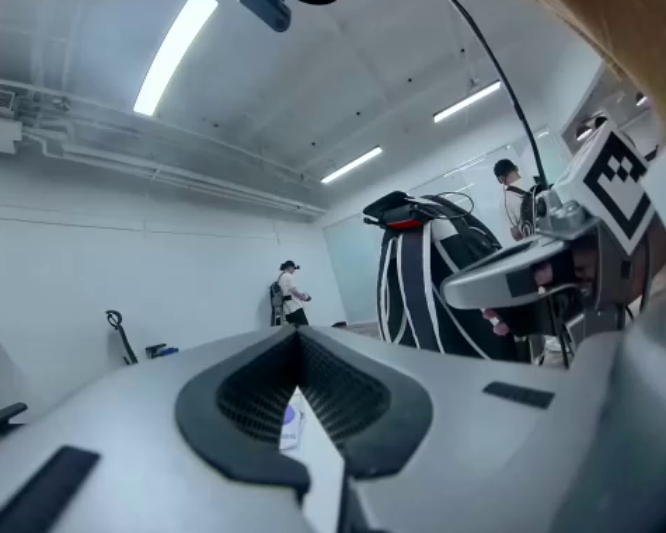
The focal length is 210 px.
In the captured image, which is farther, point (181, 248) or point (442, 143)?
point (442, 143)

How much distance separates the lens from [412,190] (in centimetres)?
404.3

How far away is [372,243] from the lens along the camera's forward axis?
14.848ft

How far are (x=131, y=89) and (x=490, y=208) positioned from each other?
557.8 cm

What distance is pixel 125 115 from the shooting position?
49.76 inches

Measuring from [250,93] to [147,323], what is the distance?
10.741ft

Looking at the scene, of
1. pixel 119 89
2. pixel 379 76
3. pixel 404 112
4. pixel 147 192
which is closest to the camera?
pixel 119 89

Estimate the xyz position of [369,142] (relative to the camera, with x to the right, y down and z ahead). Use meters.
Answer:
(0.864, -2.615, 4.064)

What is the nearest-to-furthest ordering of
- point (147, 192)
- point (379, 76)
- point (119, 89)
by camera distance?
1. point (119, 89)
2. point (147, 192)
3. point (379, 76)

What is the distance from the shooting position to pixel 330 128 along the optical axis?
11.378 feet

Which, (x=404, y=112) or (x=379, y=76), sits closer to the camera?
(x=379, y=76)

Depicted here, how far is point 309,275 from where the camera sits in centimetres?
459.4

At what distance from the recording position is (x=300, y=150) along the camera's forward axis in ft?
12.621

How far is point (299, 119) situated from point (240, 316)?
336.5 cm

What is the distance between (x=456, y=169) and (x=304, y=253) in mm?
3553

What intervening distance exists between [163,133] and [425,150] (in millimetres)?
4598

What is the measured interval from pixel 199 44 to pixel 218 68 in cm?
39.1

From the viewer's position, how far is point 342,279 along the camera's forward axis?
4.924 m

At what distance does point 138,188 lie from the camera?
6.223 ft

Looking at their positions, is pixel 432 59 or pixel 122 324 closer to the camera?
pixel 122 324

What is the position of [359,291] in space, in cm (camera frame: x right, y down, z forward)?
(58.2, 53.9, 471.0)

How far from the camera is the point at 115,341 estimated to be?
147.5 cm

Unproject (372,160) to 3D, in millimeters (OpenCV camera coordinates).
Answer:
(958, -2361, 4433)
